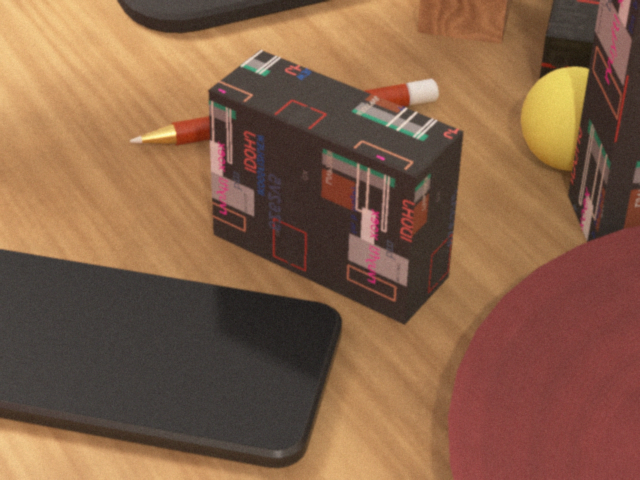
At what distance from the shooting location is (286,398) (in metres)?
0.479

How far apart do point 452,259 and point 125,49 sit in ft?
0.614

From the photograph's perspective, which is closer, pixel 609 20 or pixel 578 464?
pixel 578 464

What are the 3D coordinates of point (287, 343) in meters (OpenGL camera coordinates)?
(-0.011, -0.034, -0.498)

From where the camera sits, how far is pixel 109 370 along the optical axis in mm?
487

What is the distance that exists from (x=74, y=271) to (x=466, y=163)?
16.2 cm

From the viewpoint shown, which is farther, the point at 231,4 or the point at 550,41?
the point at 231,4

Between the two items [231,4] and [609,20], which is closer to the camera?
[609,20]

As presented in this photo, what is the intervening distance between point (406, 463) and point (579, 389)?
0.204 ft

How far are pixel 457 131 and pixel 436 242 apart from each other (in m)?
0.042

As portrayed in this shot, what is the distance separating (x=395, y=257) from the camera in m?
0.500

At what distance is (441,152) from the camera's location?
484 millimetres

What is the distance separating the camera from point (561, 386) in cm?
48.2

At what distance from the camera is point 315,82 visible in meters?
0.511

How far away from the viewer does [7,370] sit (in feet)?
1.595

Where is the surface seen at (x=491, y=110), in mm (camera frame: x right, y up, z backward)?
(70, 53, -614)

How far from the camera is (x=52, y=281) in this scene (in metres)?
0.519
